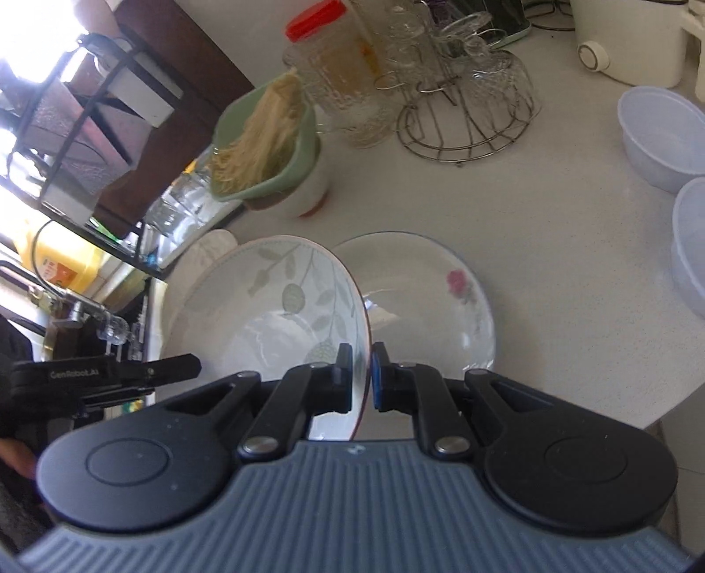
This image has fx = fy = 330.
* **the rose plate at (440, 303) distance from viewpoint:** 25.7cm
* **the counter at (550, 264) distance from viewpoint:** 23.3cm
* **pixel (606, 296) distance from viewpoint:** 19.8cm
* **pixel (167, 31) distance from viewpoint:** 30.4cm
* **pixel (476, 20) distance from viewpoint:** 21.5cm
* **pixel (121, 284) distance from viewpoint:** 66.7cm
